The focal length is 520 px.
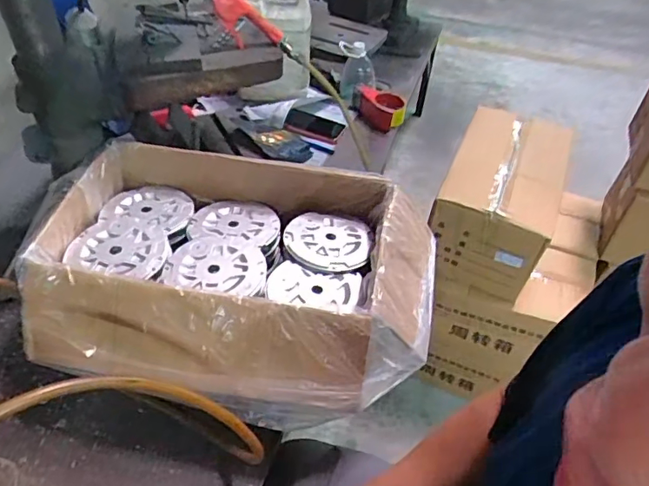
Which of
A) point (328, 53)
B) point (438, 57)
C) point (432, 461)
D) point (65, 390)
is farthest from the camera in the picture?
point (438, 57)

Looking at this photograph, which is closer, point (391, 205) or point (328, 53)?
point (391, 205)

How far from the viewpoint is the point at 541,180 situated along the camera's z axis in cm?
113.5

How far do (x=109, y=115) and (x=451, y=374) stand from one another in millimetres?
1074

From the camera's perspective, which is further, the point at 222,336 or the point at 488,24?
the point at 488,24

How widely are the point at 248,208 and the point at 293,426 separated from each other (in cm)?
34.7

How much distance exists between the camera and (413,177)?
1.939 meters

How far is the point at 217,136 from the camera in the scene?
1064 millimetres

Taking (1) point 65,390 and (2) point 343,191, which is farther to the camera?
(2) point 343,191

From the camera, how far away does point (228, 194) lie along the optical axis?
829mm

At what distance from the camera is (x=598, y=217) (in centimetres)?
127.9

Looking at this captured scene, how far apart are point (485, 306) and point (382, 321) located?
65.2cm

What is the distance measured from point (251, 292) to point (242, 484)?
0.252 m

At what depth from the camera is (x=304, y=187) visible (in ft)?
2.615

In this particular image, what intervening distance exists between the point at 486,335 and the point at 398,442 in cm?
42.1

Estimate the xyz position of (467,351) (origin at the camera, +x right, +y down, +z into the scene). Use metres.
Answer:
(0.364, 0.277, 1.313)

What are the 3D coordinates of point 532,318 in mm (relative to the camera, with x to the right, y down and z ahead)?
(467, 171, 1162)

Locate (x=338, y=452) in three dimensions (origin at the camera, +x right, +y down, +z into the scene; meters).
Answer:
(0.019, 0.282, 0.696)

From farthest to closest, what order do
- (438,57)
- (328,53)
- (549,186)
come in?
(438,57), (328,53), (549,186)

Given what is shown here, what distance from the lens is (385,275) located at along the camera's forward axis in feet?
2.166

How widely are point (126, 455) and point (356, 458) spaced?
1.012 ft

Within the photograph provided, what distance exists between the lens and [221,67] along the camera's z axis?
2.642 feet

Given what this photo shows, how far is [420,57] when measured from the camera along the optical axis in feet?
5.951
